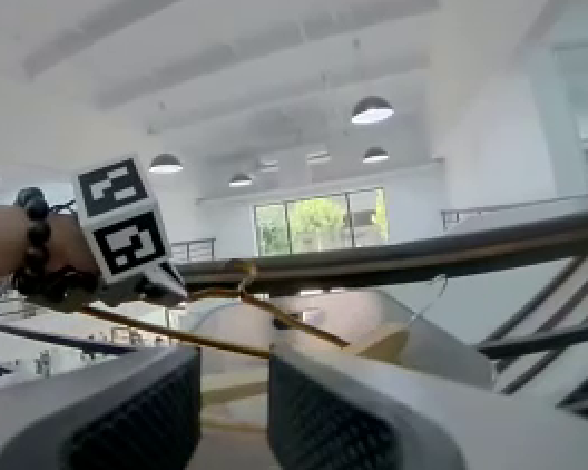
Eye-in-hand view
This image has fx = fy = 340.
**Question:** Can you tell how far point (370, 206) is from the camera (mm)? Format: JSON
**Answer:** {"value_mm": 6615}

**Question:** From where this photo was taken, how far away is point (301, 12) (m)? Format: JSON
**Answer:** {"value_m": 3.611}

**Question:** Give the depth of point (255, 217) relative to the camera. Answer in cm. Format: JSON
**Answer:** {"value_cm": 669.3}

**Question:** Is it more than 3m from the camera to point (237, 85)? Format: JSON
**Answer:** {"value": true}

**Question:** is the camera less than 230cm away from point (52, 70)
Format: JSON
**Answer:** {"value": false}

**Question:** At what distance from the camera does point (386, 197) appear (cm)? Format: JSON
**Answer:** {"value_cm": 662.4}

